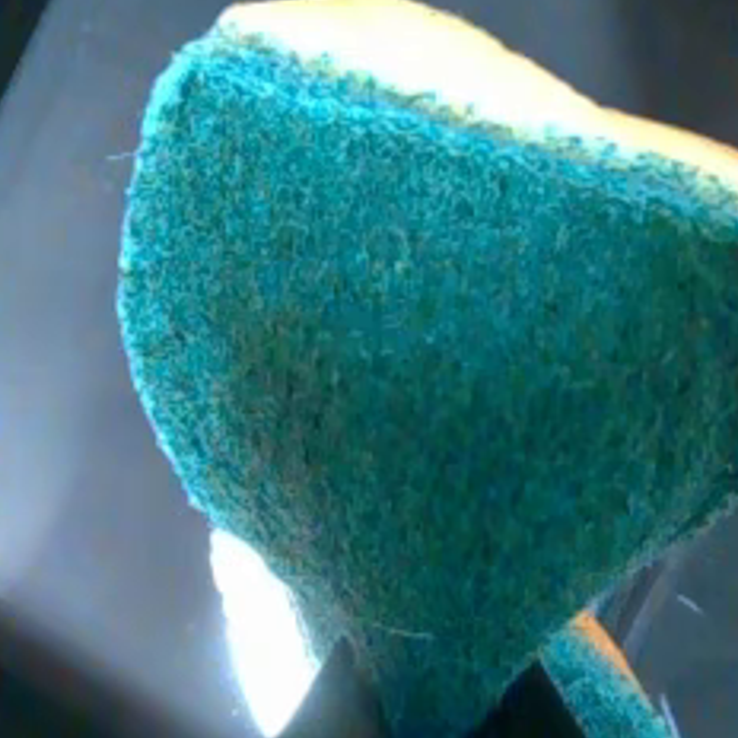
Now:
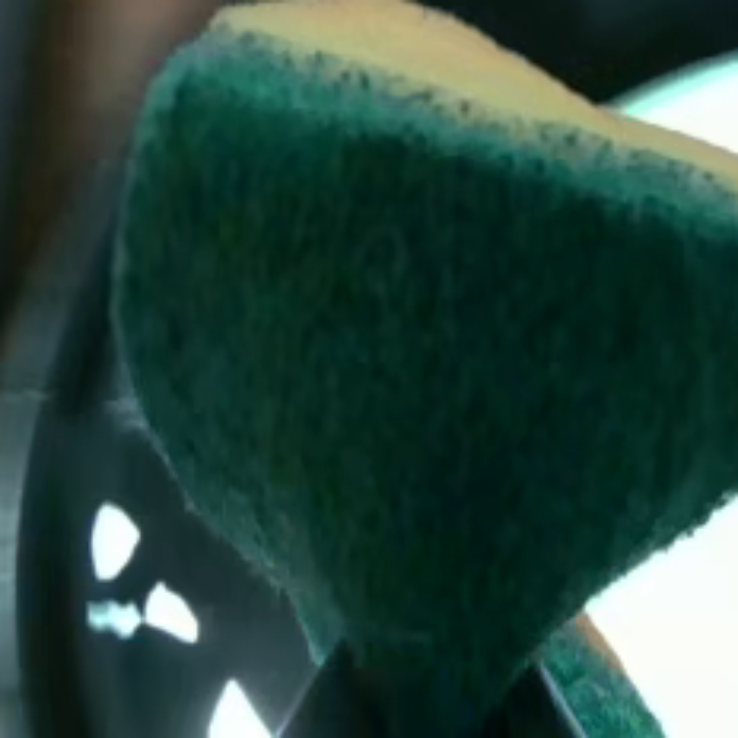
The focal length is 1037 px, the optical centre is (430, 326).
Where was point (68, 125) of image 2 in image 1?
hidden
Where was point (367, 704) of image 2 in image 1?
on the gripper
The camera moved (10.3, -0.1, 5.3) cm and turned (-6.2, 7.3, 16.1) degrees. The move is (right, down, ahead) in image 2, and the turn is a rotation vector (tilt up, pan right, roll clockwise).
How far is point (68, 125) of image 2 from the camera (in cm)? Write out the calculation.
Match in image 1: hidden, so can't triangulate
Estimated depth ~ 19.8 cm
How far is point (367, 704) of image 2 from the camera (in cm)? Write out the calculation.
Match in image 1: it moves with the camera, so can't triangulate
Estimated depth ~ 7.8 cm
